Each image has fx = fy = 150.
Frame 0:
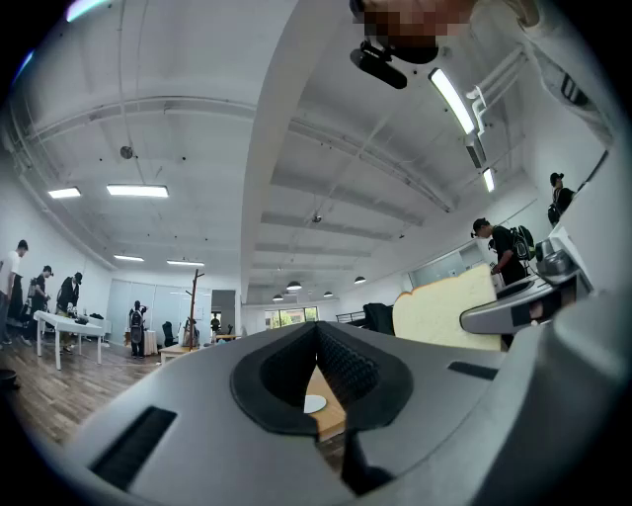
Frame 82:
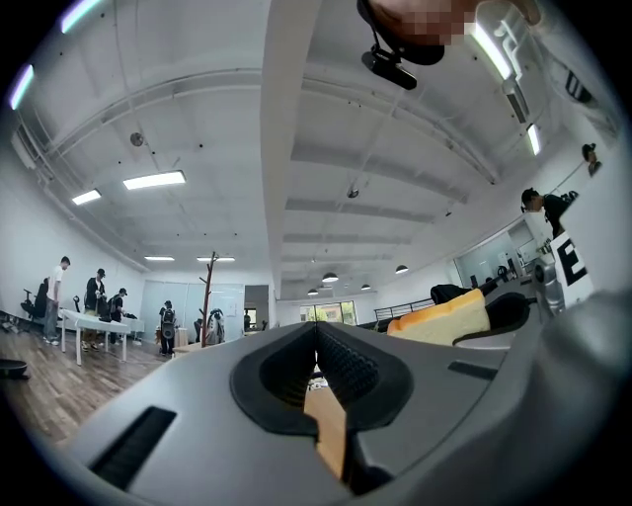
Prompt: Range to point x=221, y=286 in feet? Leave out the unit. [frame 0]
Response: 17.3

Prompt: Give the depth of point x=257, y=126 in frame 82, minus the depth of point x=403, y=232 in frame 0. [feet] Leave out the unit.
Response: -13.3

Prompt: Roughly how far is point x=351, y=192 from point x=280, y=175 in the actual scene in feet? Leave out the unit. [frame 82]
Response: 5.2

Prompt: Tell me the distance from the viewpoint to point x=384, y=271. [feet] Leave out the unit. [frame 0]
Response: 21.8

